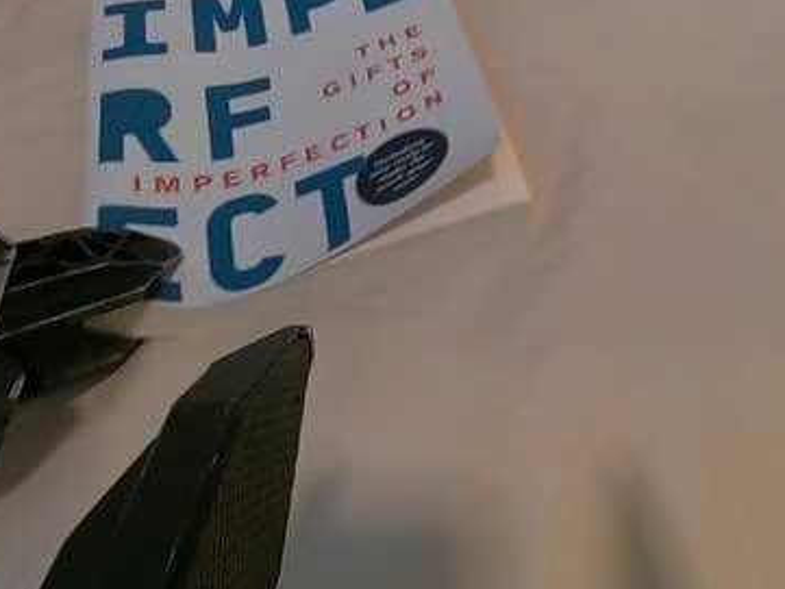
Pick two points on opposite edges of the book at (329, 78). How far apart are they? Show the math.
Real size ≈ 13.5 cm
Edges: (90, 159), (463, 33)
Size in pixels = √((463 - 90)² + (159 - 33)²) = 394 px
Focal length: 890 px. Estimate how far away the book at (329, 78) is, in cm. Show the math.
Depth = focal length × real size / size in pixels = 890 × 13.5 / 394 = 30.5 cm
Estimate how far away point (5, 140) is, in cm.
31.9
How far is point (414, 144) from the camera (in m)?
0.285
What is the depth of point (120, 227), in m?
0.272
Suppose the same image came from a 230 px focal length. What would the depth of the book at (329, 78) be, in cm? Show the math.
Depth = focal length × real size / size in pixels = 230 × 13.5 / 394 = 7.9 cm
